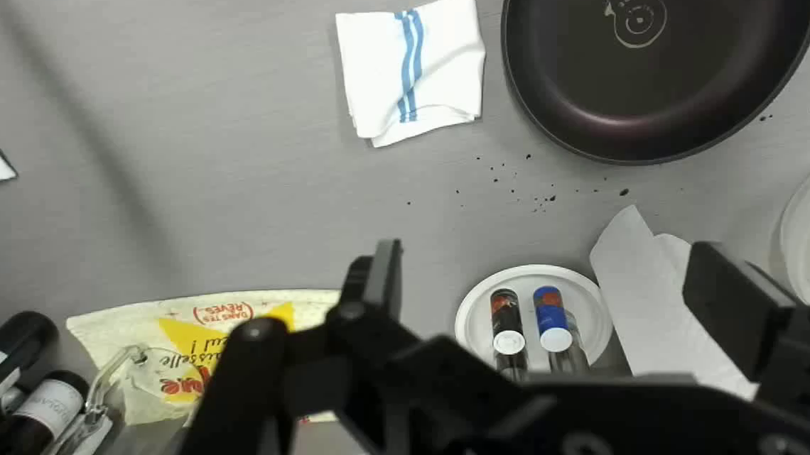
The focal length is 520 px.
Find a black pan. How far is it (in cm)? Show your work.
Location: (706, 64)
Opposite edges: (504, 54), (804, 54)
Span in pixels = 804 − 504 = 300 px
Physical span ≈ 30.3 cm
Depth = focal length × physical span ÷ span in pixels = 520 × 30.3 ÷ 300 = 52.5 cm
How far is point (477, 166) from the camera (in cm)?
66.7
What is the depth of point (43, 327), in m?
0.83
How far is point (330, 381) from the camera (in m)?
0.11
